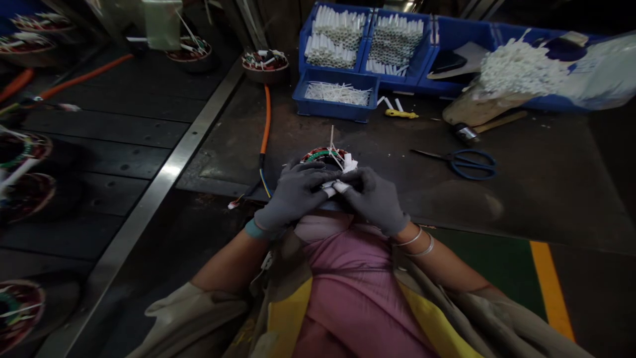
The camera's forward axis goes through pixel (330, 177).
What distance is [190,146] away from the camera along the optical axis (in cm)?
37.0

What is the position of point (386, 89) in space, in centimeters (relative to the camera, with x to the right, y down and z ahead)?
(16.1, -33.6, 44.5)

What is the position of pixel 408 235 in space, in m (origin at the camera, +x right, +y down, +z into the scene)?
(0.120, 0.117, 0.238)

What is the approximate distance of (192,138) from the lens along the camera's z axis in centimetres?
37.7

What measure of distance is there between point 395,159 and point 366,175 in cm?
18.6

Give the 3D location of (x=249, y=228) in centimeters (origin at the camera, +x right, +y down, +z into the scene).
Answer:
(-11.9, 9.9, 22.9)

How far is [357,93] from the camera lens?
422 millimetres

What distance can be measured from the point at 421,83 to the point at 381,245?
0.549 meters

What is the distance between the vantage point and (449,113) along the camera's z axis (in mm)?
408

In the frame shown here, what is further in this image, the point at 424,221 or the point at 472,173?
the point at 472,173

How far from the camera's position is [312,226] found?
433mm

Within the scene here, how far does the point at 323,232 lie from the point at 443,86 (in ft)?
1.995

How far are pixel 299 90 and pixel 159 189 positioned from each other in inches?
16.88

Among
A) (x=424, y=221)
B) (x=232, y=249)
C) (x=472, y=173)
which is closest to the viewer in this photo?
(x=232, y=249)

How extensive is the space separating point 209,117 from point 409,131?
1.689 feet

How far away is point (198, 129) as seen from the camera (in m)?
0.384

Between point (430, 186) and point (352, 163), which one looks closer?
point (352, 163)

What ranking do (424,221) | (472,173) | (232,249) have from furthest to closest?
(472,173)
(424,221)
(232,249)

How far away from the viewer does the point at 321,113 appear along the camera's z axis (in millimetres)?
394

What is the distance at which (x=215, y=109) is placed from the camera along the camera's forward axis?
1.324ft

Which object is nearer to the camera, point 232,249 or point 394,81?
point 232,249

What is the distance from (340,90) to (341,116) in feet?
0.310

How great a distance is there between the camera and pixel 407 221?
9.60 inches
